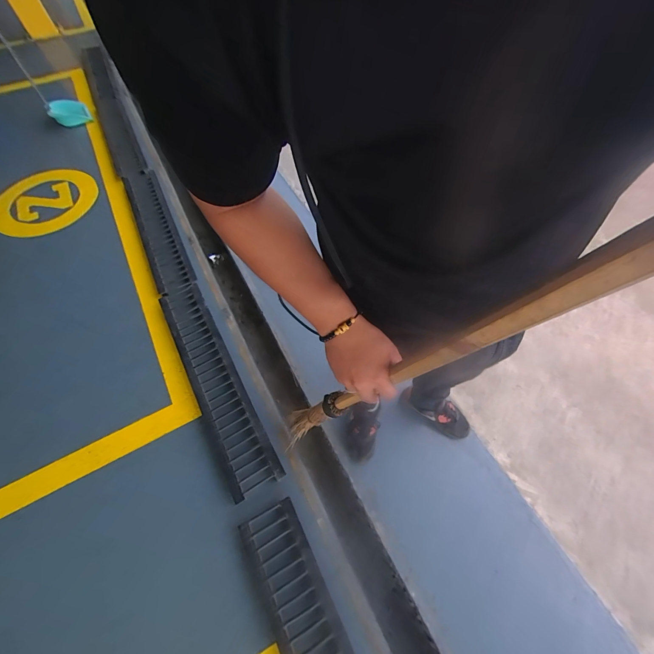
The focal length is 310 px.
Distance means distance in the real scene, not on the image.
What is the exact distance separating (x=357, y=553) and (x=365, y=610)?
0.486 ft

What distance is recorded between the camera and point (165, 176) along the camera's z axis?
71.17 inches

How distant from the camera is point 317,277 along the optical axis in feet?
1.324

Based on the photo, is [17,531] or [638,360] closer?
[17,531]

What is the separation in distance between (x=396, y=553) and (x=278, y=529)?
0.398 meters

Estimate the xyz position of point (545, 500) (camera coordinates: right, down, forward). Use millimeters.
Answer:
(757, 600, 1086)

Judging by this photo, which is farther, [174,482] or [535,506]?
[174,482]

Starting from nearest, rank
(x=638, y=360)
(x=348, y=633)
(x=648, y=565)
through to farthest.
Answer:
(x=348, y=633)
(x=648, y=565)
(x=638, y=360)

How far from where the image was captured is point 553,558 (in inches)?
40.45

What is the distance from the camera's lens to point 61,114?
1863 millimetres

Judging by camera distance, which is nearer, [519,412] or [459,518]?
[459,518]

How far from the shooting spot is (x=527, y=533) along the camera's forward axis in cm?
106.1

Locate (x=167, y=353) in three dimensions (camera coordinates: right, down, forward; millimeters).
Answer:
(-688, 115, 1352)

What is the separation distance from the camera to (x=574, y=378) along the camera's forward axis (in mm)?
1317

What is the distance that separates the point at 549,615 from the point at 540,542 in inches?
7.37

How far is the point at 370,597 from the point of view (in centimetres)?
101.5

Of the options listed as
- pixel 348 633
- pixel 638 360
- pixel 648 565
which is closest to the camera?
pixel 348 633

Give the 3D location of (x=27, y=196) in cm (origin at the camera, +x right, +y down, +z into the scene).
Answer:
(-164.4, -71.8, 172.3)

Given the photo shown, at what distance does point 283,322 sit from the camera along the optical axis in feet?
4.594

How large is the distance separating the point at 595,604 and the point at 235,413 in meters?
1.316

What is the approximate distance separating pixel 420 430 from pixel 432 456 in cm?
10.2

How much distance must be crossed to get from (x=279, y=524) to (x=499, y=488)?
789mm

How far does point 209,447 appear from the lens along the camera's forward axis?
1.155 m
